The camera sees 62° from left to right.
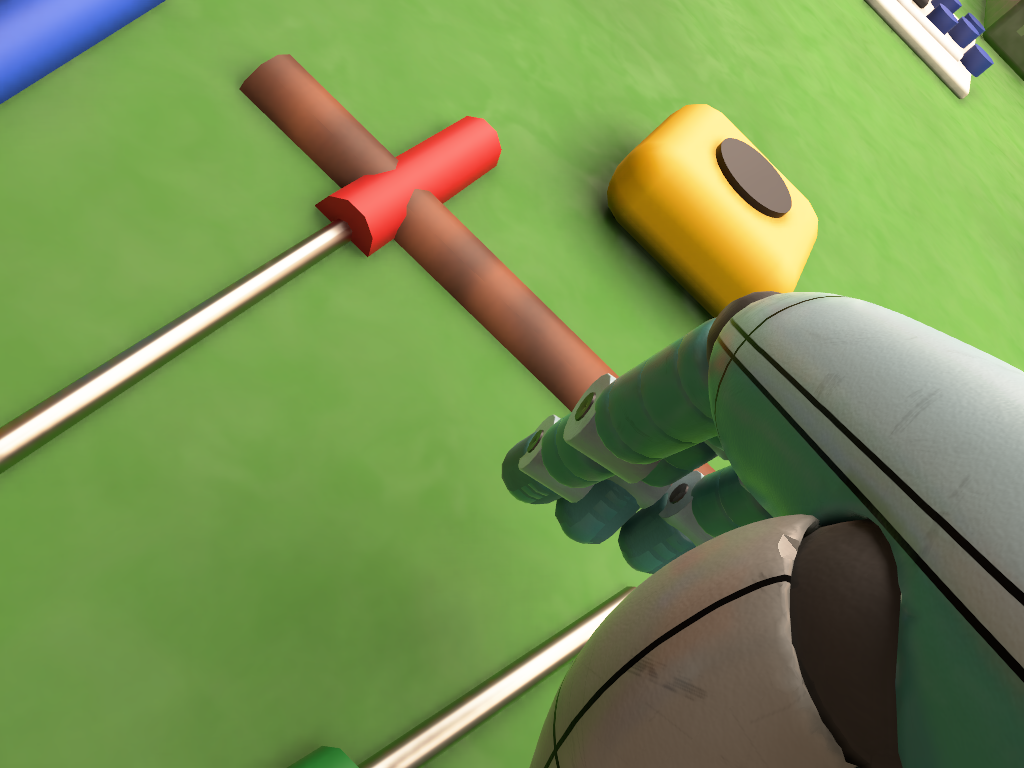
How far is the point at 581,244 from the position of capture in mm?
414

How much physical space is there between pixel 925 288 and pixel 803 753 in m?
0.649

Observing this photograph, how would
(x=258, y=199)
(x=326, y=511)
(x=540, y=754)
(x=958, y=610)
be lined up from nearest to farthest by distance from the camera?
(x=958, y=610)
(x=540, y=754)
(x=326, y=511)
(x=258, y=199)

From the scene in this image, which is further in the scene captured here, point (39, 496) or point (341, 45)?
point (341, 45)

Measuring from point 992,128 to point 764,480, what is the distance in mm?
1203

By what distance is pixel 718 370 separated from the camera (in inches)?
5.10

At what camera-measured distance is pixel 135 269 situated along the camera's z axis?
26.5 cm

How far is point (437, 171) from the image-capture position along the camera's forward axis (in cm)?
35.6

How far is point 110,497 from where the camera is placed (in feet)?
0.734

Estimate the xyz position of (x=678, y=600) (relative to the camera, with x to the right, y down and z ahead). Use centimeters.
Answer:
(1.8, 2.3, 9.1)

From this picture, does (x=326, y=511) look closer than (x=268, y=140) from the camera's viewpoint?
Yes

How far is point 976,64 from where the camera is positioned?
1.125 meters

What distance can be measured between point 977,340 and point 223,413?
60.1 centimetres

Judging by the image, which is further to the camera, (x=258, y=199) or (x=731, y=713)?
(x=258, y=199)

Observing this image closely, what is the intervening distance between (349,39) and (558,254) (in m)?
0.139

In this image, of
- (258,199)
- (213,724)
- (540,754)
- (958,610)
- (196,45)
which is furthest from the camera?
(196,45)

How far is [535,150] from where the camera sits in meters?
0.436

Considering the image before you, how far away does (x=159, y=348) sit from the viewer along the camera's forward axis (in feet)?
0.818

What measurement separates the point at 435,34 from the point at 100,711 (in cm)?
35.9

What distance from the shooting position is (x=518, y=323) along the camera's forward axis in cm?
34.1

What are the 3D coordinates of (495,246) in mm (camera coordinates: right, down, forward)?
(-7, -61, 374)

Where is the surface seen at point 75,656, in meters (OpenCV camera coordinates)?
(-0.103, 0.064, 0.200)

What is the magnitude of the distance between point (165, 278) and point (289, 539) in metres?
0.094
